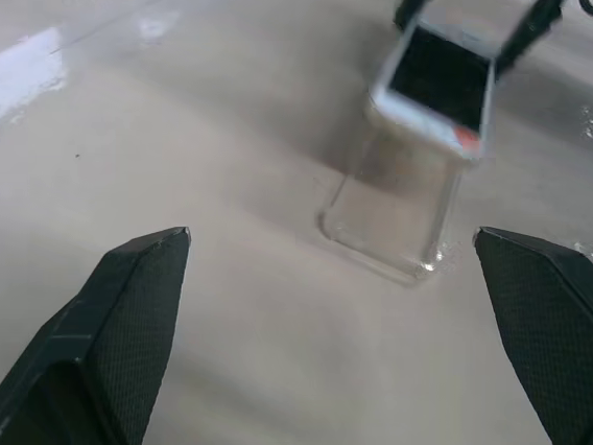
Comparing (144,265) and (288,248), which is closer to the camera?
(144,265)

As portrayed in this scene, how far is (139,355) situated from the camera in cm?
7.0

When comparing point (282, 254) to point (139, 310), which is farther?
point (282, 254)

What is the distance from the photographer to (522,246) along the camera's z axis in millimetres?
82

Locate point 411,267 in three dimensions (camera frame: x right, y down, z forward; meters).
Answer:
(0.053, 0.021, 0.188)

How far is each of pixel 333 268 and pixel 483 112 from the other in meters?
0.111

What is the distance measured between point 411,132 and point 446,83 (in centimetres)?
5.1

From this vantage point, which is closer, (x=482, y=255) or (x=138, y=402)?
(x=138, y=402)

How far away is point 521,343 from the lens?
8.0cm

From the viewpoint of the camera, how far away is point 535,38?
253 mm

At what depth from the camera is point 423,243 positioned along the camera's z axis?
0.198m

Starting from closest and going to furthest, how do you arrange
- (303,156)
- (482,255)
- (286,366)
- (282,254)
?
(482,255), (286,366), (282,254), (303,156)

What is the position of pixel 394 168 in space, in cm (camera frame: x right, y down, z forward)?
(5.4, -3.0, 22.6)

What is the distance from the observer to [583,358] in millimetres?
63

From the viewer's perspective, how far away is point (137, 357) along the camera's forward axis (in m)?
0.069

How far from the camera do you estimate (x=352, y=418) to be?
13.9cm

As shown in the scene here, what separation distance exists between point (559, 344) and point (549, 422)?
15mm

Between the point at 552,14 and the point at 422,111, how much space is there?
0.133 metres

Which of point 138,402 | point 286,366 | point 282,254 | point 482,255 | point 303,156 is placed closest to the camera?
point 138,402

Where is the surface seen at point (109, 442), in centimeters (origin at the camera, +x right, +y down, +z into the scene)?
(-3.0, 3.6, 6.6)

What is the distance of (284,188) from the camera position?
0.203 meters

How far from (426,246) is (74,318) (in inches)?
6.55

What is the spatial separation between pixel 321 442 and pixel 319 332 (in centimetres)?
3.9
